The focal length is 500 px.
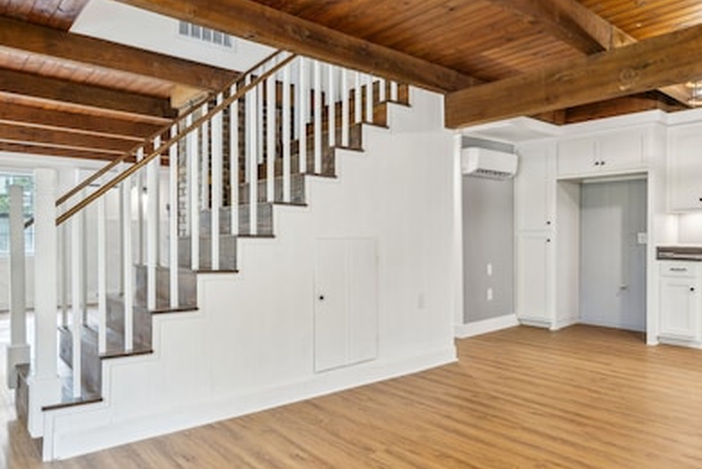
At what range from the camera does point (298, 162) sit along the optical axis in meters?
4.46

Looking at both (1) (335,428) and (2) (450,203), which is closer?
(1) (335,428)

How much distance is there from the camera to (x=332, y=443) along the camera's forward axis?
10.2 feet

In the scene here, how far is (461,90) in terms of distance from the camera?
5.07 metres

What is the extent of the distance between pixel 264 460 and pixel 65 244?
231 cm

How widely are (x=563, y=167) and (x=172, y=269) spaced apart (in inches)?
218

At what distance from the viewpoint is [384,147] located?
4574mm

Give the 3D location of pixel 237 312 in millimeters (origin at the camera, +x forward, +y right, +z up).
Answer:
(3552, -832, -564)

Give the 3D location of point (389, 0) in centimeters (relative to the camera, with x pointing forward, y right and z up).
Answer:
(356, 24, 159)

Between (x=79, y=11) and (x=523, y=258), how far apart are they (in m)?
6.04

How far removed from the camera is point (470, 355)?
18.0ft

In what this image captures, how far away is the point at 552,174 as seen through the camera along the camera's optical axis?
7.03 metres

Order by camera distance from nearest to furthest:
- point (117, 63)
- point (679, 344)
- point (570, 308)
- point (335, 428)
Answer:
1. point (335, 428)
2. point (117, 63)
3. point (679, 344)
4. point (570, 308)

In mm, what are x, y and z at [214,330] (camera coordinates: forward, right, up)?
(3413, -965, -670)

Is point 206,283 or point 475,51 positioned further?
point 475,51

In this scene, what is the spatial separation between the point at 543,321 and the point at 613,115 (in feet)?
9.01

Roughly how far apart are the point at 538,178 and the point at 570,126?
750mm

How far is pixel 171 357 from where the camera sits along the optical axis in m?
3.19

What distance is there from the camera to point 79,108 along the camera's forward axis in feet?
18.3

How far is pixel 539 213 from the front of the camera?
7107mm

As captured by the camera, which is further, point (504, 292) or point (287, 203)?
point (504, 292)

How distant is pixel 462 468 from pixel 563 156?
5196 millimetres

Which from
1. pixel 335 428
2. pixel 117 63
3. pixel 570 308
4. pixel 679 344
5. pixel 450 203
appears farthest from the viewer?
pixel 570 308
